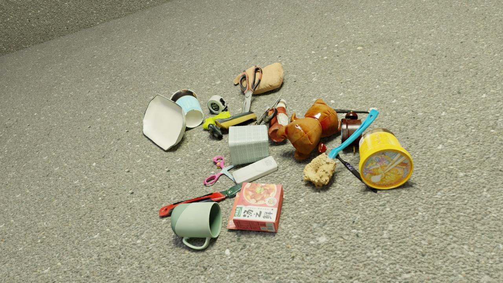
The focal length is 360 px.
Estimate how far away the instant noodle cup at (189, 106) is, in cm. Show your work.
Edge pixels: (179, 90), (199, 125)
Real size: about 14.5 cm
Apparent size = sqrt((199 - 179)^2 + (125 - 90)^2) = 40 px
Depth = focal length * real size / apparent size = 360 * 14.5 / 40 = 130.5 cm
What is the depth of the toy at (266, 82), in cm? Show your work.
Edge pixels: (233, 82), (283, 74)
Real size: about 19.1 cm
Apparent size = sqrt((283 - 233)^2 + (82 - 74)^2) = 51 px
Depth = focal length * real size / apparent size = 360 * 19.1 / 51 = 134.8 cm
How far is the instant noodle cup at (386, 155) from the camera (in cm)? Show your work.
Edge pixels: (385, 129), (385, 189)
Real size: about 14.5 cm
Apparent size = 189 - 129 = 60 px
Depth = focal length * real size / apparent size = 360 * 14.5 / 60 = 87.0 cm
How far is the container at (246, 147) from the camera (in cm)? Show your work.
Edge pixels: (228, 144), (268, 144)
Real size: about 11.7 cm
Apparent size = 268 - 228 = 40 px
Depth = focal length * real size / apparent size = 360 * 11.7 / 40 = 105.3 cm
